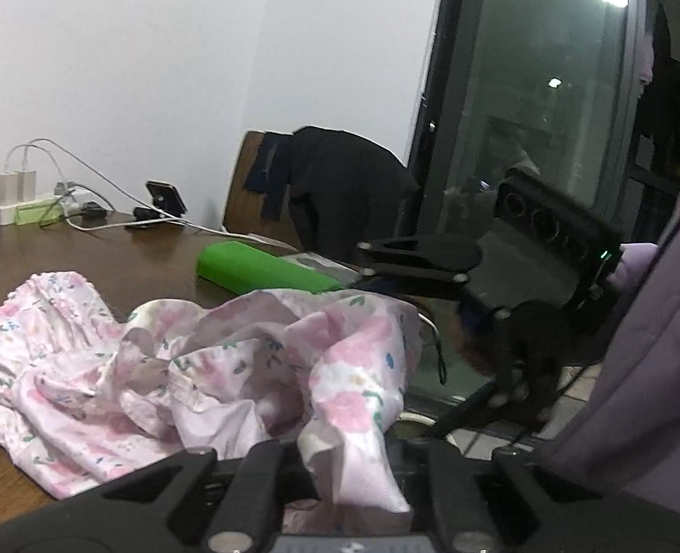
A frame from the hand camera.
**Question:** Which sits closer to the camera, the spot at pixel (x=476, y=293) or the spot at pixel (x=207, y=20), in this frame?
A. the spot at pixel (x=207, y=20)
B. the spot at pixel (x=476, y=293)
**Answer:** B

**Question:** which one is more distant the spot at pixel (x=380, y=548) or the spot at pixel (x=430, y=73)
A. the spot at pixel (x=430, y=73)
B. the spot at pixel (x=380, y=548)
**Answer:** A

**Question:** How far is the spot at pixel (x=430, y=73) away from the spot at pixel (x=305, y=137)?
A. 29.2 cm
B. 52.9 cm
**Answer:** B

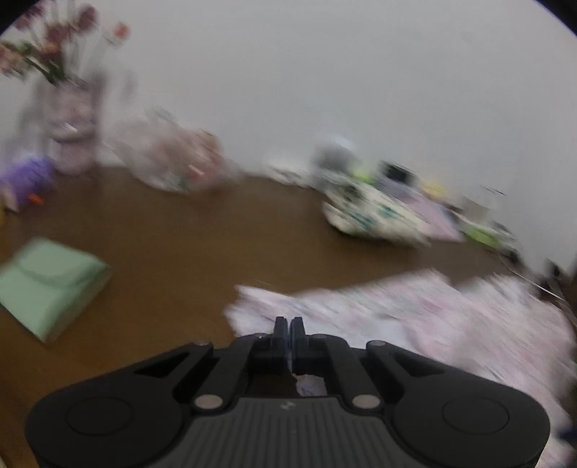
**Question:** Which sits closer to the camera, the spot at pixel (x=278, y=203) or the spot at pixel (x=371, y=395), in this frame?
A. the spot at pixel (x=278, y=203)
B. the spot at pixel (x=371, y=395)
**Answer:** B

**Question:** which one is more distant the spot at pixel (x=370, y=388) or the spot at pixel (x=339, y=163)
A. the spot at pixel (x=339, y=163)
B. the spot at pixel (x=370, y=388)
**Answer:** A

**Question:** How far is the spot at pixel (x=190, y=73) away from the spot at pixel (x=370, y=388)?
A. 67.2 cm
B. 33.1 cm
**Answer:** A

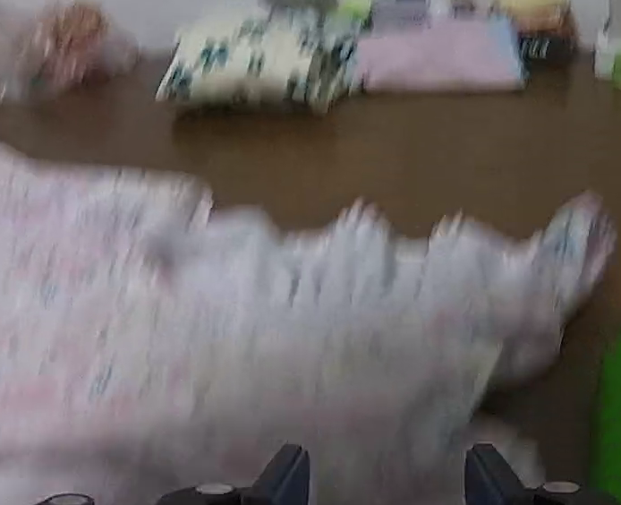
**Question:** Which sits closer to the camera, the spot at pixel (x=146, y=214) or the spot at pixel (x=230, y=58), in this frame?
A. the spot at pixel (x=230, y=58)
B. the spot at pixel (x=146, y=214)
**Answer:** B

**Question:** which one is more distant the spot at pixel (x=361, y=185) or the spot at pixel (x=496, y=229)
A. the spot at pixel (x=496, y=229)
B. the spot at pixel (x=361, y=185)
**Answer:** B

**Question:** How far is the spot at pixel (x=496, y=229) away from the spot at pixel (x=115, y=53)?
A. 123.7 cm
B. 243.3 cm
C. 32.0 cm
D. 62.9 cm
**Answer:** D

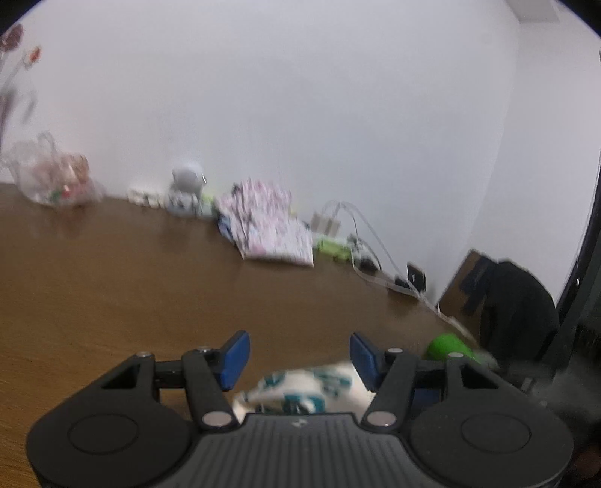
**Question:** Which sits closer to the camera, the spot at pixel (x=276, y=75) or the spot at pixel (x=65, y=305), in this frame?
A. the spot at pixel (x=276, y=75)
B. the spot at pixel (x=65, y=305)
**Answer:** B

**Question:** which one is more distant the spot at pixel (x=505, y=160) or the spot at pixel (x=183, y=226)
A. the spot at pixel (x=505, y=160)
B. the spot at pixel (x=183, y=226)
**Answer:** A

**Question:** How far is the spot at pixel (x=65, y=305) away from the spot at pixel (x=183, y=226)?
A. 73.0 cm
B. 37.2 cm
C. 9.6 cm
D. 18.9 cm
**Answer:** B

